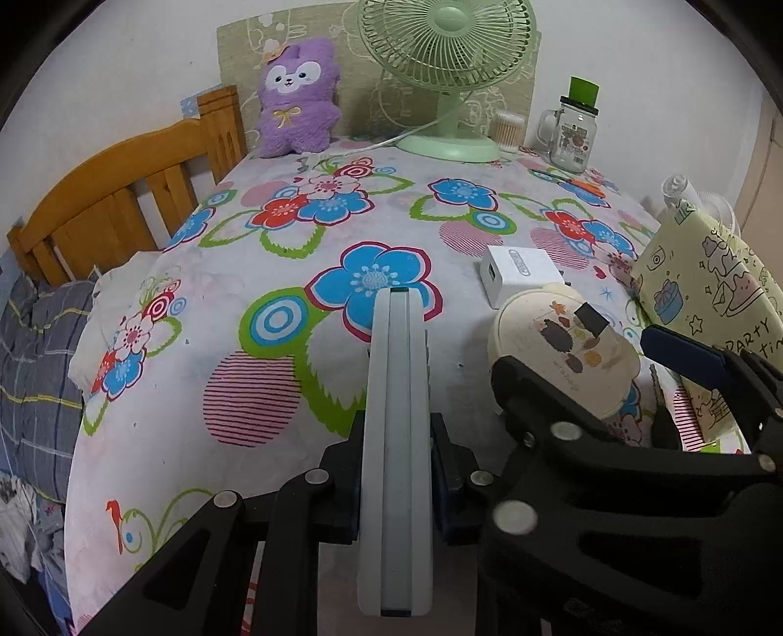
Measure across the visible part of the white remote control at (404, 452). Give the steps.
True size ≈ 2.0 cm
Endpoints: (362, 451), (431, 453)
Apparent size = sqrt((431 - 362)^2 + (453 - 451)^2) = 69 px
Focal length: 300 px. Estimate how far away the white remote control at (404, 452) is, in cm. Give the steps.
Depth = focal length * true size / apparent size = 300 * 2.0 / 69 = 8.7 cm
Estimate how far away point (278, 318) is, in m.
0.173
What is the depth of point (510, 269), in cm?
17.0
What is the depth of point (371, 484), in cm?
7.6
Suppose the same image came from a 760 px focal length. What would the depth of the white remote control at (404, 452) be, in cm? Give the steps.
Depth = focal length * true size / apparent size = 760 * 2.0 / 69 = 22.0 cm
